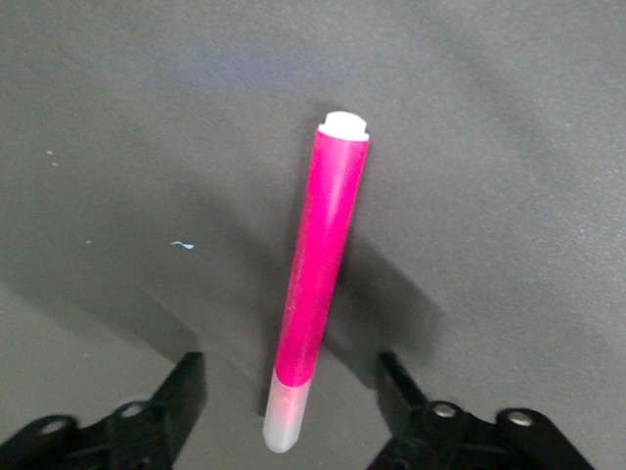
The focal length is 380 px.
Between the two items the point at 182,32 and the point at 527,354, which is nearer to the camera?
the point at 182,32

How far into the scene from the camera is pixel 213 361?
0.523 ft

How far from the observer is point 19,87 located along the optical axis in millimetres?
129

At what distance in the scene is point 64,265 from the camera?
0.502 feet

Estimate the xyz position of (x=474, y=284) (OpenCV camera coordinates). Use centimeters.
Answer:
(5.5, 1.6, 13.0)

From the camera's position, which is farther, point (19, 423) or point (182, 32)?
point (19, 423)

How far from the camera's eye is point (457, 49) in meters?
0.11

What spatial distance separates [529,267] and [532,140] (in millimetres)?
42

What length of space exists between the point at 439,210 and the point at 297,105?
56 millimetres

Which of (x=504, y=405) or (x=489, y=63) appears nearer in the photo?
(x=489, y=63)

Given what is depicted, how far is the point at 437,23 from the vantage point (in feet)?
0.34

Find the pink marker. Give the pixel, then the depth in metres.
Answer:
(318, 284), 0.123 metres

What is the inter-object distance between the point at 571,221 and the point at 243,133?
0.356 feet

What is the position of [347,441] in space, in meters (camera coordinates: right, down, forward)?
(0.014, 0.088, 0.164)

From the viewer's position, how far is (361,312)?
0.14 metres

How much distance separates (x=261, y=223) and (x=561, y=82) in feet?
0.33

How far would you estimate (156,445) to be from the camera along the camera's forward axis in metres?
0.09

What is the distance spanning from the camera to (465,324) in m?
0.14
